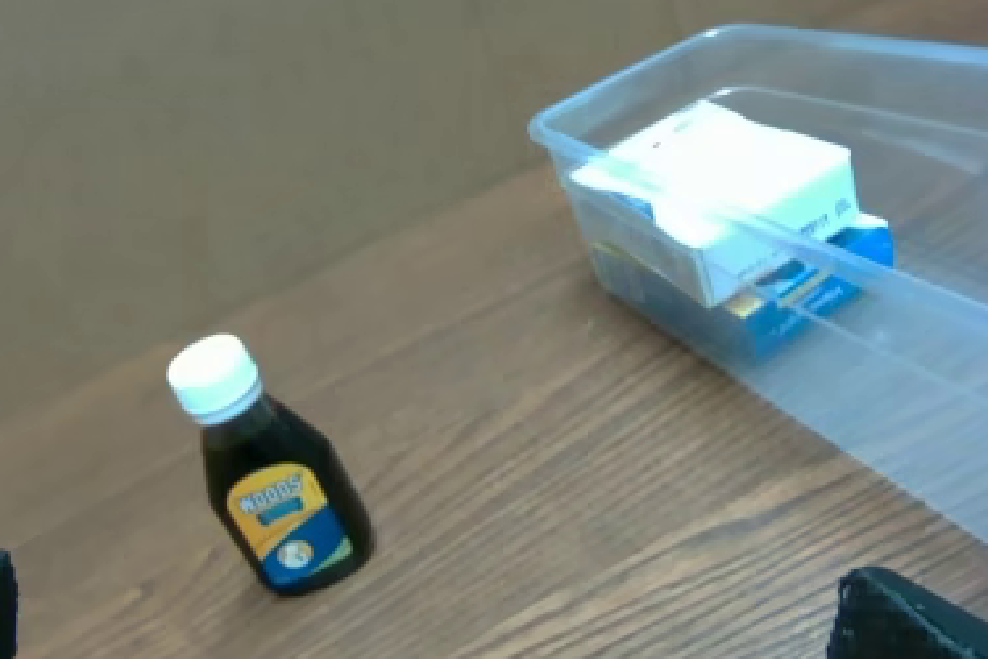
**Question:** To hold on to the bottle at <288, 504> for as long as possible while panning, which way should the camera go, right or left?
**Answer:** Left.

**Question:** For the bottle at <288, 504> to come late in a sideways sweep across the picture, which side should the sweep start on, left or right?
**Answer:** Right.

